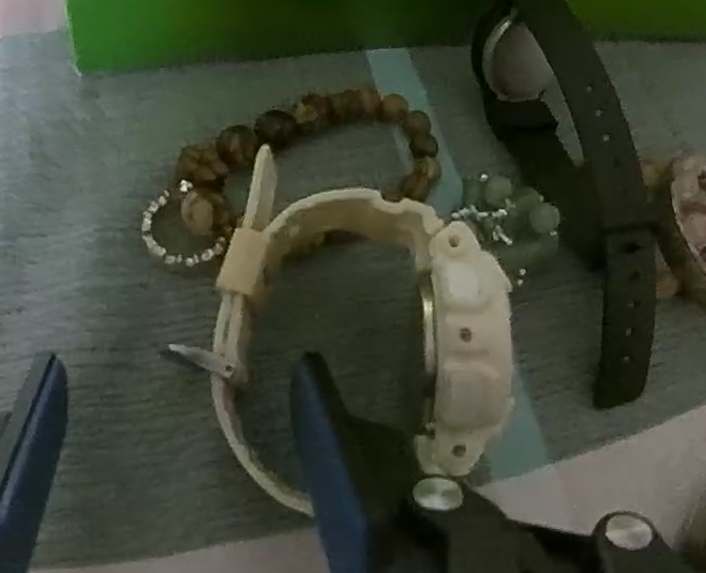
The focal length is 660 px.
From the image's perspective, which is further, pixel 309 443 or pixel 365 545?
pixel 309 443

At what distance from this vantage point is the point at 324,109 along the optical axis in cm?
17.7

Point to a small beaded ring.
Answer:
(176, 235)

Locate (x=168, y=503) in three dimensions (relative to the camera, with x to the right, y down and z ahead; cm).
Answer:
(-3.6, 4.6, 12.8)

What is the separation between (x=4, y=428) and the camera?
83mm

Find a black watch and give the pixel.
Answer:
[583, 154]

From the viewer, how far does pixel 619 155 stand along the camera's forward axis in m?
0.155

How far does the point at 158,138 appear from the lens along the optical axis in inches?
6.58

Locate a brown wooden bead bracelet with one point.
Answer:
[315,122]

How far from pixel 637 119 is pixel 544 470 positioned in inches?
5.03

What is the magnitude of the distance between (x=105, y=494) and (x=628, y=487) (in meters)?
0.123

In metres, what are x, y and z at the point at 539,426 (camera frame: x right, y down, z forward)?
(0.046, 0.034, 0.154)

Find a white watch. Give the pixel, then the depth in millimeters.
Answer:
(454, 315), 116 millimeters

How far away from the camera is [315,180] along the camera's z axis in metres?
0.171

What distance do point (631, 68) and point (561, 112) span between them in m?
0.050

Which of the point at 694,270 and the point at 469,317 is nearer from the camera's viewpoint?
the point at 469,317

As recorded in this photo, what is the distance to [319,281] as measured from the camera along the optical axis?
15.9 centimetres

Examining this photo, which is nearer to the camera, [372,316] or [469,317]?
[469,317]

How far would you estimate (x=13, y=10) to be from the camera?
17.8cm

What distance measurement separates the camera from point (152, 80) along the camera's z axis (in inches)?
6.92

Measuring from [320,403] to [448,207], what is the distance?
87 millimetres
